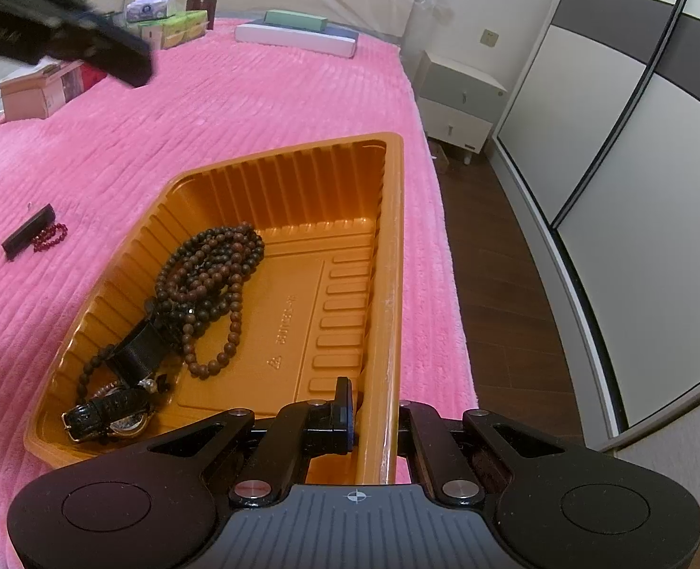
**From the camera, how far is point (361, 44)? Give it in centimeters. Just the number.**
105.4

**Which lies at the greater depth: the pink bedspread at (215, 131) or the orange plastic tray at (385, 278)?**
pink bedspread

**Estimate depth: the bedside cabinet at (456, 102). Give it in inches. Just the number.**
58.4

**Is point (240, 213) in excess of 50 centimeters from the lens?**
Nope.

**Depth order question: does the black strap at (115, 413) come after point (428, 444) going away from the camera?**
Yep.

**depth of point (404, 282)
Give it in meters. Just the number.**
0.322

